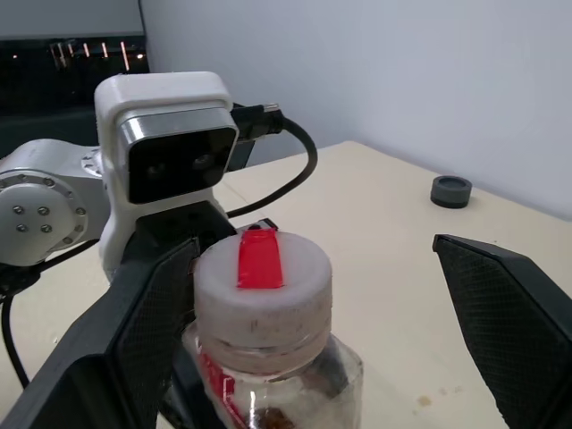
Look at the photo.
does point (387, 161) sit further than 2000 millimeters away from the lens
Nope.

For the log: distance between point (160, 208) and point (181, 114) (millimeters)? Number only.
53

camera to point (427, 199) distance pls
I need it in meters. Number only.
0.630

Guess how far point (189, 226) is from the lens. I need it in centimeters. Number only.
15.9

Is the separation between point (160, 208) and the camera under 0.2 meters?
Yep.

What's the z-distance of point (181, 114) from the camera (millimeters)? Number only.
124

